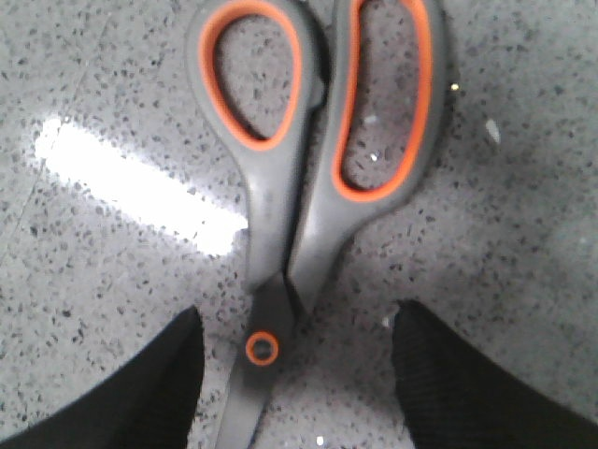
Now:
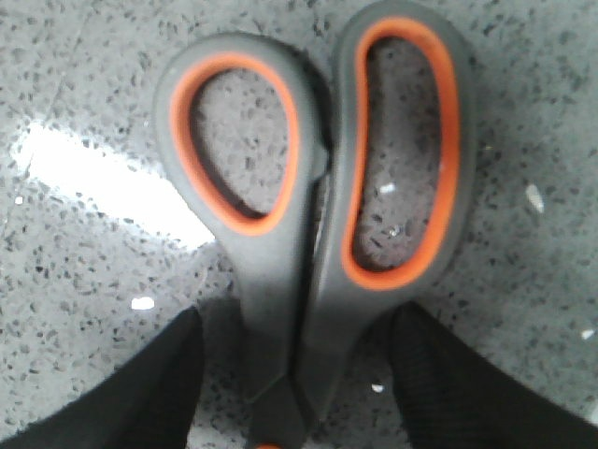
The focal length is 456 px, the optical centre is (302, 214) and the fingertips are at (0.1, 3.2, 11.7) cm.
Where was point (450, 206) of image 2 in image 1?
[422, 133]
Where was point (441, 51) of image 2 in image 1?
[416, 2]
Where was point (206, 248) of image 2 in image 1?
[218, 165]
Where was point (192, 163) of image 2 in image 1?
[213, 88]
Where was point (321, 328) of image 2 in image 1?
[311, 232]
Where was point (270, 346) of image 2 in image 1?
[269, 245]
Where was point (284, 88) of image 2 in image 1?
[289, 28]
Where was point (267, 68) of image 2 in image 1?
[277, 10]
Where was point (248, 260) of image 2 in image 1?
[254, 171]
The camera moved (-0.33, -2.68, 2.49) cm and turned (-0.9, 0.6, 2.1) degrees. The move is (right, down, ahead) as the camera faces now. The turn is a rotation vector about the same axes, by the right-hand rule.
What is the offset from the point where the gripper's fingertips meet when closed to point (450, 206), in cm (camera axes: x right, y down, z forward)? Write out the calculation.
Same point in image 1: (422, 133)
Lens distortion: small
Corrected for the turn = (422, 133) rotated by (0.9, -0.6, -2.1) degrees = (414, 122)
Shift in y = 122 - 206 = -84 px
Pixels from centre = 122 - 214 = -92 px
Depth = (focal length · move down - pixels from centre · move ahead) / shift = (456 · (-2.68) - (-92) · 2.49) / (-84) = (-1222.08 - (-229.08)) / (-84) = -993 / (-84) = 11.8 cm
Right of the camera = (x - centre x) · depth / focal length = (450 - 302) · 11.8 / 456 = 3.8 cm
Down from the camera = (y - centre y) · depth / focal length = (206 - 214) · 11.8 / 456 = -0.2 cm
Offset = (right, down, depth) - fingertips = (3.8, -0.2, 11.8) - (0.1, 3.2, 11.7) = (3.7, -3.4, 0.1) cm
Would closing now pinch that exact spot? no
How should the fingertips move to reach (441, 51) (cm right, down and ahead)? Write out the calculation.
Same point in image 1: (416, 2)
Lens distortion: small
Corrected for the turn = (416, 2) rotated by (0.9, -0.6, -2.1) degrees = (404, -10)
Shift in y = -10 - 51 = -61 px
Pixels from centre = -10 - 214 = -224 px
Depth = (focal length · move down - pixels from centre · move ahead) / shift = (456 · (-2.68) - (-224) · 2.49) / (-61) = (-1222.08 - (-557.76)) / (-61) = -664.32 / (-61) = 10.9 cm
Right of the camera = (x - centre x) · depth / focal length = (441 - 302) · 10.9 / 456 = 3.3 cm
Down from the camera = (y - centre y) · depth / focal length = (51 - 214) · 10.9 / 456 = -3.9 cm
Offset = (right, down, depth) - fingertips = (3.3, -3.9, 10.9) - (0.1, 3.2, 11.7) = (3.2, -7.1, -0.8) cm
Would closing now pinch that exact spot? no
